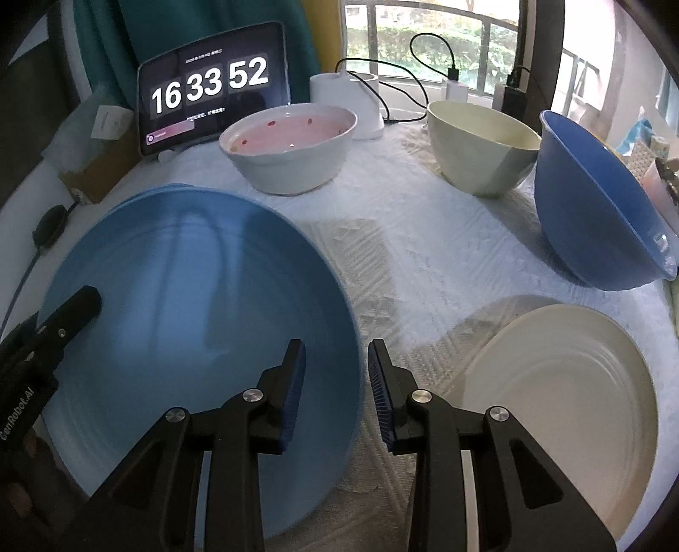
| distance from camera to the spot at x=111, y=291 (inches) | 4.8 |
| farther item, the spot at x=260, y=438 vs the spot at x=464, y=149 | spot at x=464, y=149 |
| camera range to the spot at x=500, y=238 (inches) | 7.0 |
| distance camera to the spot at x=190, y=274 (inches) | 5.7 |
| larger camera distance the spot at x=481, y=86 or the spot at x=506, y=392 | spot at x=481, y=86 |
